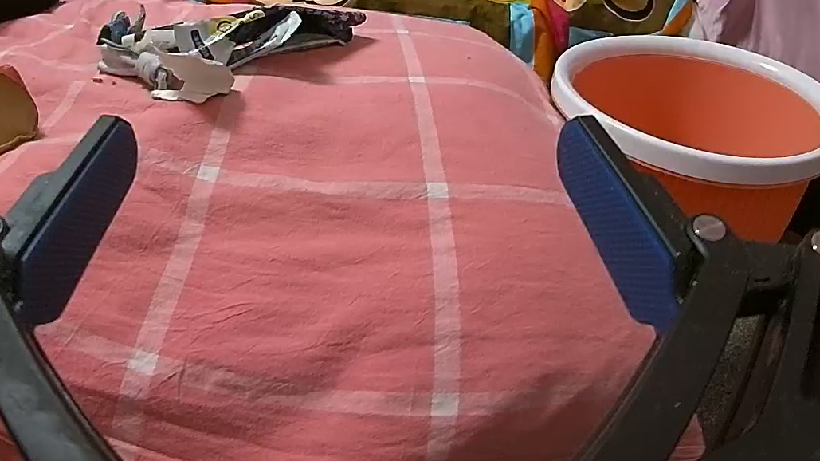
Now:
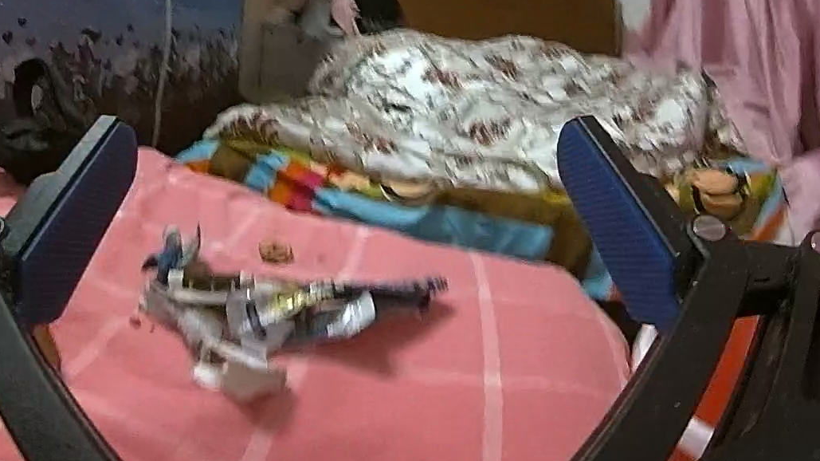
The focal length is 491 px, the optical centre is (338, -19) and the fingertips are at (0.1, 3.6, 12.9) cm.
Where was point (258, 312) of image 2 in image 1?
[202, 38]
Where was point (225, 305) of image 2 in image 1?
[172, 43]
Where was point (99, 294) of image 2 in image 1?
[63, 72]
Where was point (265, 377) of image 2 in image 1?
[216, 75]
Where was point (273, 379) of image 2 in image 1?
[223, 78]
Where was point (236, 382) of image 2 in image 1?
[192, 89]
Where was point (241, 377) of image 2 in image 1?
[195, 78]
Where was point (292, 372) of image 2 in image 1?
[239, 80]
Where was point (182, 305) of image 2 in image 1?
[136, 52]
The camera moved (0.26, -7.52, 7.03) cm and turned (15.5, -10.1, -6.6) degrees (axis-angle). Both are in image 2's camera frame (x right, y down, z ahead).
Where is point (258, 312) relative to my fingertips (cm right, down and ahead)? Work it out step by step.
Match in image 1: (202, 38)
Lens distortion: too large to triangulate
Depth by eye: about 23.0 cm
Right of the camera: about -4.6 cm
Down from the camera: about 18.8 cm
Offset = (right, down, depth) - fingertips = (-4.6, 18.8, 23.0) - (0.1, 3.6, 12.9) = (-4.7, 15.2, 10.1) cm
Between the fingers? no
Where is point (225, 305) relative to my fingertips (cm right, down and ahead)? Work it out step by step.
Match in image 1: (172, 43)
Lens distortion: too large to triangulate
Depth by eye: about 24.0 cm
Right of the camera: about -6.8 cm
Down from the camera: about 19.2 cm
Offset = (right, down, depth) - fingertips = (-6.8, 19.2, 24.0) - (0.1, 3.6, 12.9) = (-6.9, 15.6, 11.1) cm
Between the fingers? no
